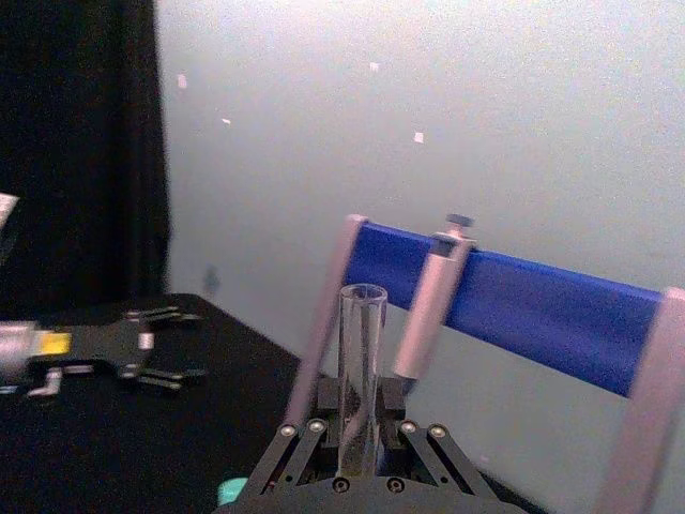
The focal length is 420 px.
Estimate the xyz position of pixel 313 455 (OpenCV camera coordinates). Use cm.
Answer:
(-0.8, 5.9, 12.5)

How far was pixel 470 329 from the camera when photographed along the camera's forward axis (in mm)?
330

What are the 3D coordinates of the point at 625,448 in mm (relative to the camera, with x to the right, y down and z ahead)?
(170, 114, 249)

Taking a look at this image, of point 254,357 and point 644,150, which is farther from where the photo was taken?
point 254,357

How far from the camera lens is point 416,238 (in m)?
0.381

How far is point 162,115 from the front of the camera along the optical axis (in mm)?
961

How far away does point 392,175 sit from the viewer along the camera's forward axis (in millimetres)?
525

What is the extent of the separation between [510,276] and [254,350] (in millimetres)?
493

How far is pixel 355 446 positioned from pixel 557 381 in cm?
34.1

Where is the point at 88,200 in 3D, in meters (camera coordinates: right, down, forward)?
(-0.557, -0.125, 0.926)

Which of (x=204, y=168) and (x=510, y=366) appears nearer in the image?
(x=510, y=366)

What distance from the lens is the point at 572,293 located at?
0.936 feet

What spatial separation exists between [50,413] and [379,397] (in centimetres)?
52.5

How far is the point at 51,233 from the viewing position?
89.1 cm

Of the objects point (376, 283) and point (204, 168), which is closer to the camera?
point (376, 283)

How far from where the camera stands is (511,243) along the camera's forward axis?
42.7cm

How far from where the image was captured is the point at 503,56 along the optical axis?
411 millimetres

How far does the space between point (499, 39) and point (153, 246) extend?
2.842ft

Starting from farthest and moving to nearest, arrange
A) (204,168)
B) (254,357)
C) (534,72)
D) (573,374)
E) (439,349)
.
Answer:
1. (204,168)
2. (254,357)
3. (439,349)
4. (534,72)
5. (573,374)

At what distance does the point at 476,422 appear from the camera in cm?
47.4

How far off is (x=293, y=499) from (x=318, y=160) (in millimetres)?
560

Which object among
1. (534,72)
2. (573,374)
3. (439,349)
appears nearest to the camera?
(573,374)

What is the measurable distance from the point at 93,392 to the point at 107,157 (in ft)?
1.933
